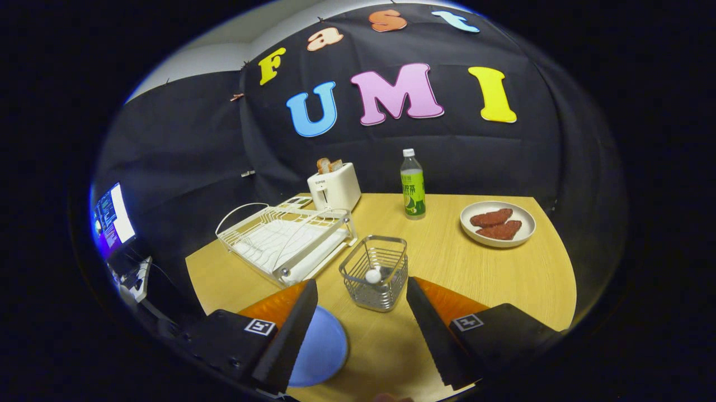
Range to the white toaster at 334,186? 54.7 cm.
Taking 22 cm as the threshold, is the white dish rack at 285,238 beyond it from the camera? Yes.
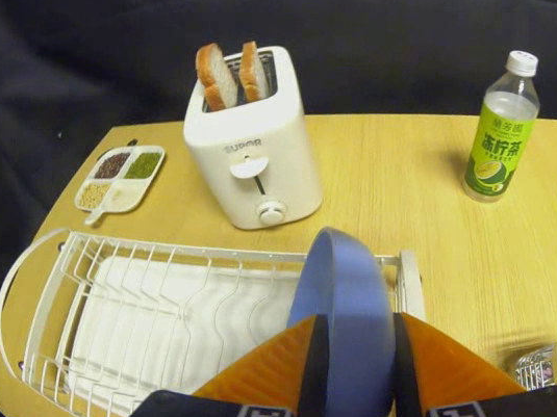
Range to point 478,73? 47.7 cm.
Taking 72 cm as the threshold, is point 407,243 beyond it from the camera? No.
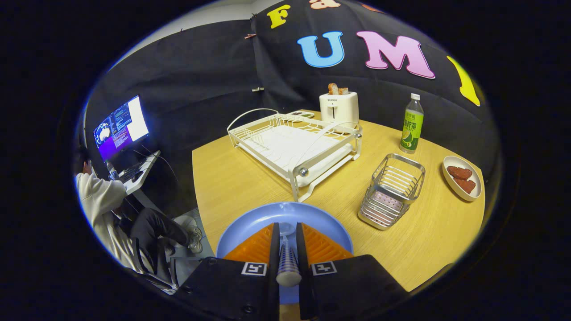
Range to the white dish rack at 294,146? 46.0 cm.
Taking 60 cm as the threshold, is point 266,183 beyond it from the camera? No.
